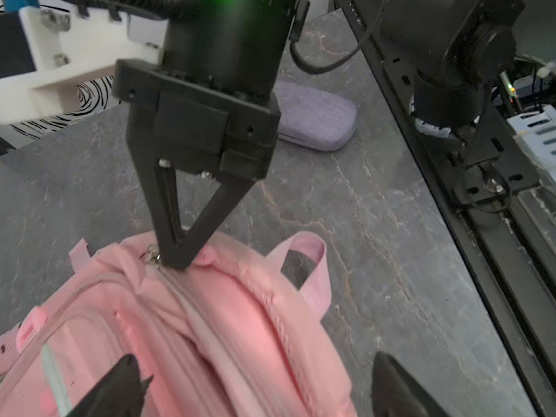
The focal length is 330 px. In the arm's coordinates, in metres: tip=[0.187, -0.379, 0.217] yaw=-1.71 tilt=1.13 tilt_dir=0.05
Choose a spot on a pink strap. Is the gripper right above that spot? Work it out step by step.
Pink strap: at (302, 241)
Where the gripper would land: (354, 411)
Offset right in the image ≈ -0.020 m
Offset up in the image ≈ 0.119 m
Image right, in the arm's axes = (cos(yaw), sin(yaw)) = (cos(-1.71), sin(-1.71)) = (-0.139, -0.990)
Image up, in the arm's axes = (-sin(yaw), cos(yaw)) = (0.990, -0.139)
Move = offset right · image right + offset up · image up = -0.020 · (-0.139, -0.990) + 0.119 · (0.990, -0.139) = (0.121, 0.003) m
Goal = tip + move = (0.187, -0.379) + (0.121, 0.003) = (0.308, -0.376) m
Distance to move = √(0.121² + 0.003²) = 0.121 m
Lined up (within 0.02 m)? 0.121 ≥ 0.02, so no
